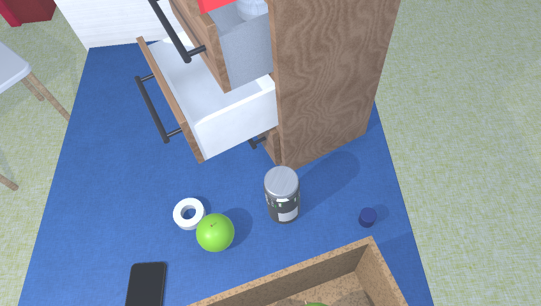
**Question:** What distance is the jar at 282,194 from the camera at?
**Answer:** 61.3 cm

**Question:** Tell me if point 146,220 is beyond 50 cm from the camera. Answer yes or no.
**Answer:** yes

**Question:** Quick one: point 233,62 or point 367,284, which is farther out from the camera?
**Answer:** point 367,284

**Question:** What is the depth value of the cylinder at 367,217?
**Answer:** 68.9 cm

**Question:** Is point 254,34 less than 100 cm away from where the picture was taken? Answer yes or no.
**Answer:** yes

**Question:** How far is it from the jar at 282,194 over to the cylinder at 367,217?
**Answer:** 19.0 cm

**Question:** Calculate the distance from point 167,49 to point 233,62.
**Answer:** 24.3 cm

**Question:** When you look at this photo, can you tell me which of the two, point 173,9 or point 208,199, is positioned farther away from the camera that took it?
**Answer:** point 208,199

